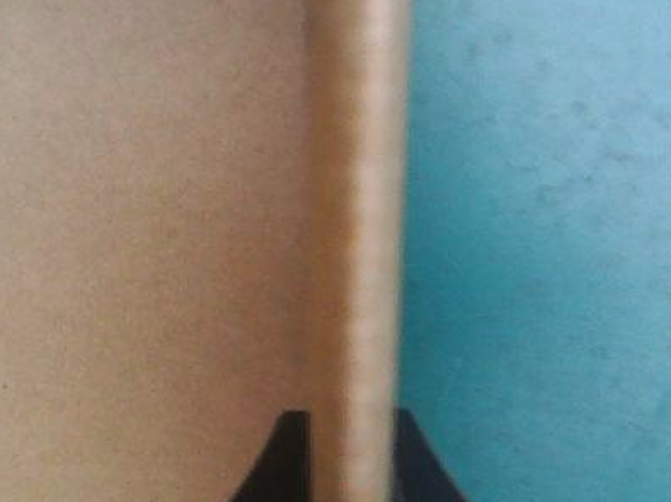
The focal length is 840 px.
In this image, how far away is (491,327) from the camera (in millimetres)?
169

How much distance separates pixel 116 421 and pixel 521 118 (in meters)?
0.096

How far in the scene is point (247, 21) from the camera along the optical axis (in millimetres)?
141

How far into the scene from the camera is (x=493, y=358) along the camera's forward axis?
170 millimetres

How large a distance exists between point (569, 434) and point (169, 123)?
0.101 metres

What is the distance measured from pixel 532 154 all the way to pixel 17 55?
0.093 m

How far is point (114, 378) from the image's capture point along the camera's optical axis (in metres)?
0.158

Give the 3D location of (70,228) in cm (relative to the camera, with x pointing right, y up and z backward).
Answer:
(-4.7, 0.4, -14.9)

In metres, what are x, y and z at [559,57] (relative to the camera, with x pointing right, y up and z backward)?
(0.041, 0.036, -0.156)

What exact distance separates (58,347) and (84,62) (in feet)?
0.172

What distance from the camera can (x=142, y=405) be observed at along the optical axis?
16.0 cm

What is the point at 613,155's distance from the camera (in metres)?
0.159

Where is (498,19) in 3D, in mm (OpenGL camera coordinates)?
(30, 43, -155)

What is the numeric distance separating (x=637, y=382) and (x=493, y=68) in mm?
69

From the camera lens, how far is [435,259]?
0.547 feet

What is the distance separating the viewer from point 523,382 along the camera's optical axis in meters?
0.171

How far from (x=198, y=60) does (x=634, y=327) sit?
9.8 cm

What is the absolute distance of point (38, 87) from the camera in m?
0.142
